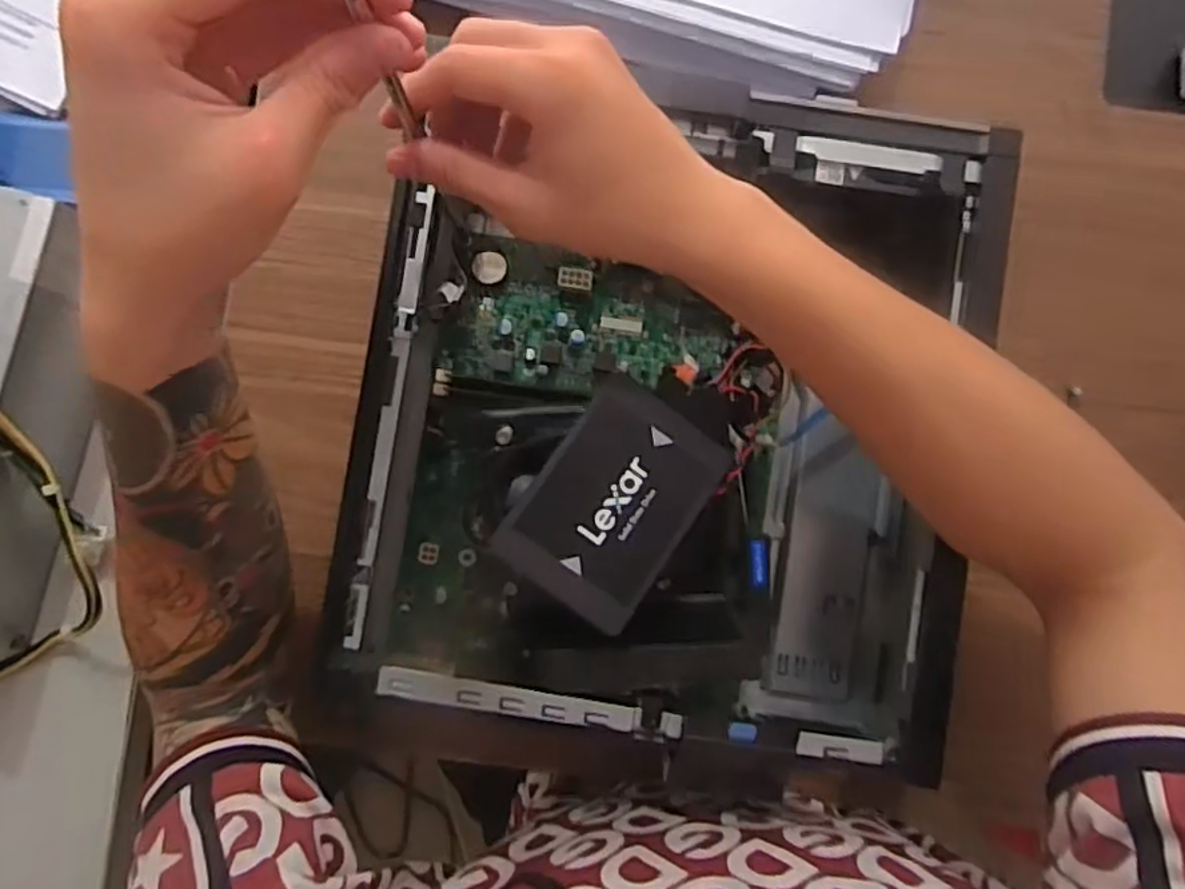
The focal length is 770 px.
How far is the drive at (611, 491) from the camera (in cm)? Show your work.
Edge pixels: (675, 409), (550, 596)
True size ≈ 10.0 cm
Size in the image = √((675 - 550)² + (596 - 409)²) = 225 px
Distance = focal length · true size / size in the image = 770 · 10.0 / 225 = 34.2 cm
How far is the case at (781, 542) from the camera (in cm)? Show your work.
Edge pixels: (755, 94), (668, 761)
True size ≈ 34.4 cm
Size in the image = √((755 - 668)² + (761 - 94)²) = 673 px
Distance = focal length · true size / size in the image = 770 · 34.4 / 673 = 39.4 cm
